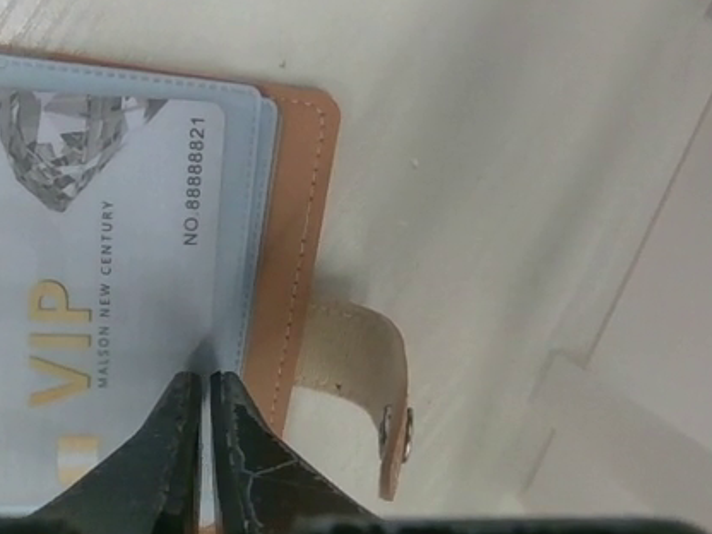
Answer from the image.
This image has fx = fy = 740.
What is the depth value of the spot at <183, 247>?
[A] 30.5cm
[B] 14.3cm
[B]
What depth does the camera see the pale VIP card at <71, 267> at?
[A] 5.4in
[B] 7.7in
[A]
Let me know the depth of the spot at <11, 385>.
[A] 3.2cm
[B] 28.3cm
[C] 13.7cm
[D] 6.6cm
[C]
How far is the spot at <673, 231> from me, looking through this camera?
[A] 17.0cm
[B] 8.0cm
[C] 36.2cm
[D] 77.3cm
[A]
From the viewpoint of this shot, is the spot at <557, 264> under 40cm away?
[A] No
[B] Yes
[B]
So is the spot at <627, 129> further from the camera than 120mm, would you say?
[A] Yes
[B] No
[A]
